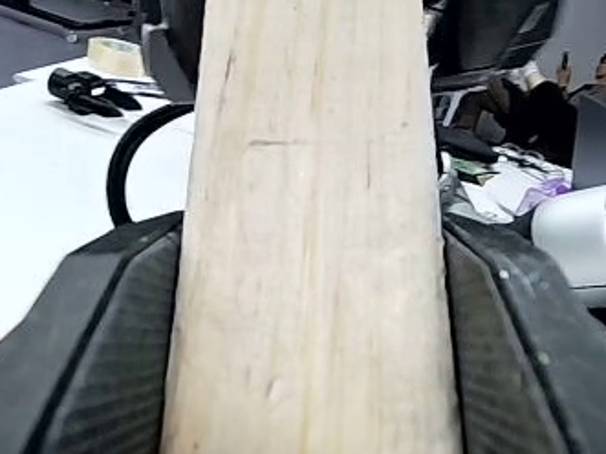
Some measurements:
pixel 405,220 depth estimate:
3.4 inches
pixel 101,363 depth estimate:
2.5 inches
pixel 453,332–pixel 248,41 distance:
2.4 inches
